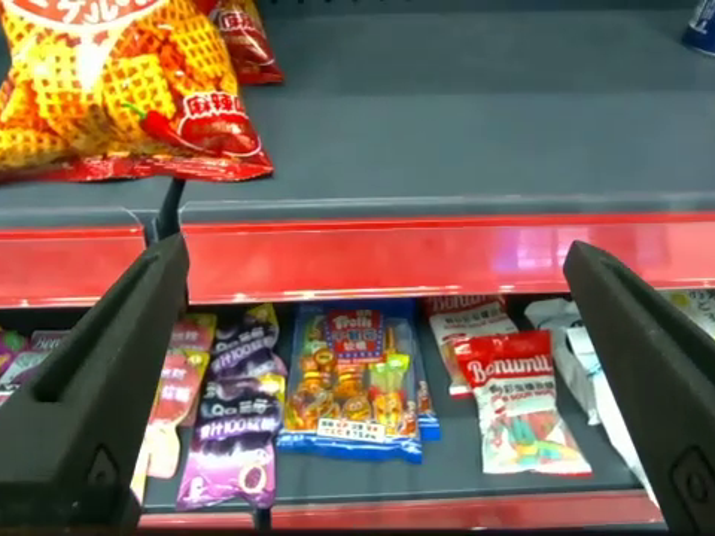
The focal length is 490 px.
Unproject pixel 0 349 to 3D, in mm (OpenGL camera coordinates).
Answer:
(-468, -106, -620)

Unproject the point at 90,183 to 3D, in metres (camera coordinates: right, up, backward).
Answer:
(-0.139, 0.043, -0.248)

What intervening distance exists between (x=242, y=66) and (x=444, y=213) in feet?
0.613

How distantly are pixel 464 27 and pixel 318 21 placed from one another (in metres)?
0.123

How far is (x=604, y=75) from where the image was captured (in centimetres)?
35.0

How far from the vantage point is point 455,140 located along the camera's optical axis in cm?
28.1

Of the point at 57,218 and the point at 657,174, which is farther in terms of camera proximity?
the point at 657,174

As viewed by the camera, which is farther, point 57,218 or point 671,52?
point 671,52

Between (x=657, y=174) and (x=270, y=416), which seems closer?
(x=657, y=174)

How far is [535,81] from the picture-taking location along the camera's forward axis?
1.117ft

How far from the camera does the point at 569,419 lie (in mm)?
581

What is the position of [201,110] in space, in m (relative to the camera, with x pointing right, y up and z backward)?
(-0.075, 0.075, -0.233)

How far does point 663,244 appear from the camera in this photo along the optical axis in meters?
0.241

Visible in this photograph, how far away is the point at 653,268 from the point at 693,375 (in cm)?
18.3

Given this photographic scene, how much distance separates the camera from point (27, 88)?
0.215m

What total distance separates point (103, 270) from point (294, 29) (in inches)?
10.87

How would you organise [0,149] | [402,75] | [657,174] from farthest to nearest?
[402,75]
[657,174]
[0,149]

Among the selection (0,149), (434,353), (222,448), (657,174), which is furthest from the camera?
(434,353)

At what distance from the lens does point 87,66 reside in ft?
0.706

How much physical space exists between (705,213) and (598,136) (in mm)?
74

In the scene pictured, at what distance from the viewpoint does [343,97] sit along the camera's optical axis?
0.320 meters

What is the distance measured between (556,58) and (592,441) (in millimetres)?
420

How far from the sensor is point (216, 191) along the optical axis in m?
0.244
